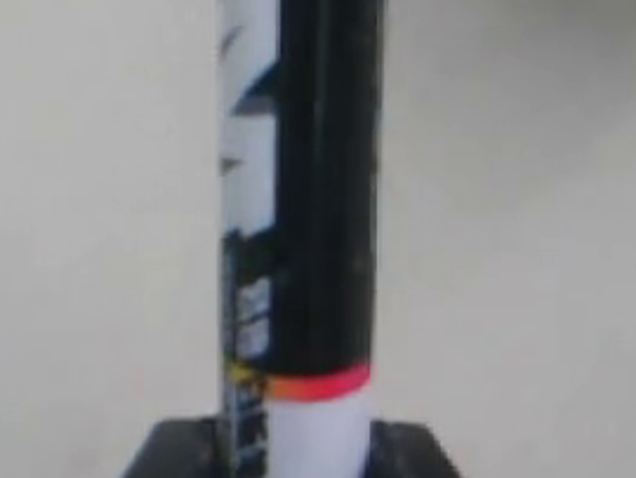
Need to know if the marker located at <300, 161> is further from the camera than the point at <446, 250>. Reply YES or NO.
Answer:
NO
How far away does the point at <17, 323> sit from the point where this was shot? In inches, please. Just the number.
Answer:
8.9
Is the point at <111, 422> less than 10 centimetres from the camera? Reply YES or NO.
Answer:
NO
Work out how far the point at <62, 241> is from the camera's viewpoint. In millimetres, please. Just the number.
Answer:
221
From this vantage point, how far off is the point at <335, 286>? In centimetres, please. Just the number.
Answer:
9.4
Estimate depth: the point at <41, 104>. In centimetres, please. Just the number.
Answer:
22.1
